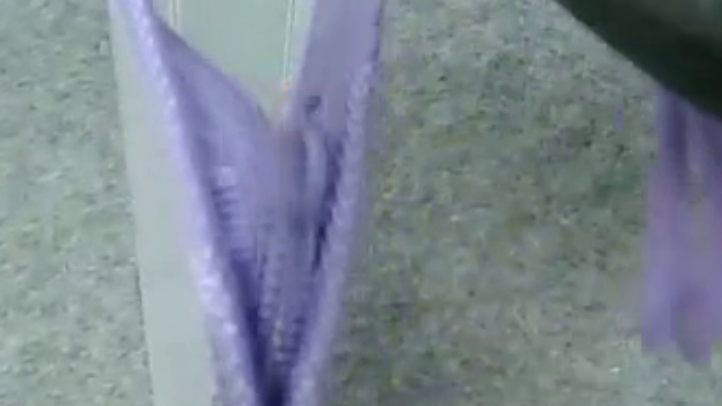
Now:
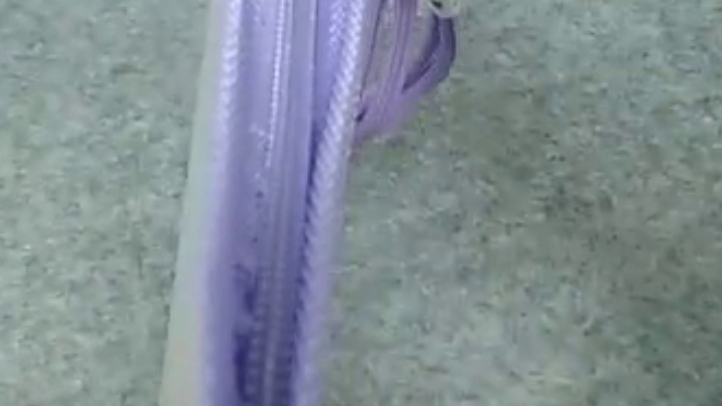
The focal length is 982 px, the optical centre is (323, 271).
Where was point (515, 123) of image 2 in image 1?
hidden
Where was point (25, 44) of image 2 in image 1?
[90, 46]
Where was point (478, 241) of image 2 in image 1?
[613, 150]
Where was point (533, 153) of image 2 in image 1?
hidden
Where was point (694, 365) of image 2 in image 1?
out of view
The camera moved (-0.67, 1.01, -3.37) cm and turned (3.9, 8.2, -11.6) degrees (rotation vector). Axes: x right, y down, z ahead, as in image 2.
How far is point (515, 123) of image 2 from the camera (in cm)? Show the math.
In image 1: hidden, so can't triangulate
Estimated depth ≈ 43.9 cm
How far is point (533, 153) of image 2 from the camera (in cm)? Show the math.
In image 1: hidden, so can't triangulate
Estimated depth ≈ 42.8 cm
